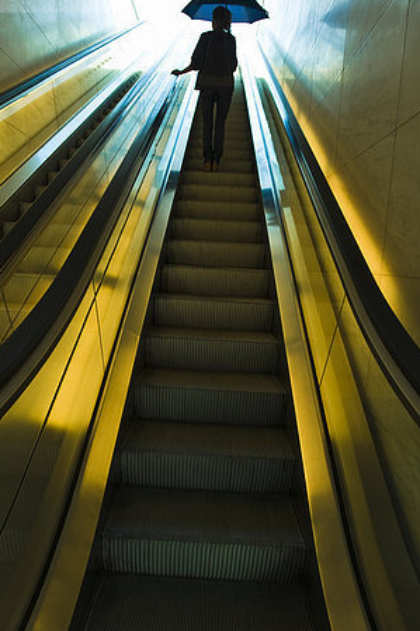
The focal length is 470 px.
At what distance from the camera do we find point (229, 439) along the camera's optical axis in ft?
7.35

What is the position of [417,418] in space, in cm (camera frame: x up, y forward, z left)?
(-26, 118, -52)

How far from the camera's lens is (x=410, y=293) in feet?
6.73

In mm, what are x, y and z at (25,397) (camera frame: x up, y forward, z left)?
(-259, 1468, 583)

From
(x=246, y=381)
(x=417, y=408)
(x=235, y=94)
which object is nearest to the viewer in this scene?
(x=417, y=408)

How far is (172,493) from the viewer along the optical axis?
207cm

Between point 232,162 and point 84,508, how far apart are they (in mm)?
4419

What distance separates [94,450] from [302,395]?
3.27ft

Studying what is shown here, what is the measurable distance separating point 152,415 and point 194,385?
0.88ft

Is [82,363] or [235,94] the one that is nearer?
[82,363]

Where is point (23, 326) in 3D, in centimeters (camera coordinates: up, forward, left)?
(-4, 146, 59)

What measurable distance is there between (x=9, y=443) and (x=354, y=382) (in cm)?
134

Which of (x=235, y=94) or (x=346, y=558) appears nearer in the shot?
(x=346, y=558)

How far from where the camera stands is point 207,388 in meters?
2.40

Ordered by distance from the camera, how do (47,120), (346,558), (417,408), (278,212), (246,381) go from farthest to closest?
(47,120) → (278,212) → (246,381) → (346,558) → (417,408)

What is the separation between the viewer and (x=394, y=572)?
57.7 inches

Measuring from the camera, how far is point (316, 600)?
63.8 inches

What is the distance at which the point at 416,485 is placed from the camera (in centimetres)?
151

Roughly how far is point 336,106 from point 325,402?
263cm

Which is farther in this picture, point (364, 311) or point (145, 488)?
point (145, 488)

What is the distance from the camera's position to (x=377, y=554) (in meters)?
1.55

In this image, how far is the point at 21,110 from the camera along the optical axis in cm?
506

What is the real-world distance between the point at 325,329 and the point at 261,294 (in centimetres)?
100
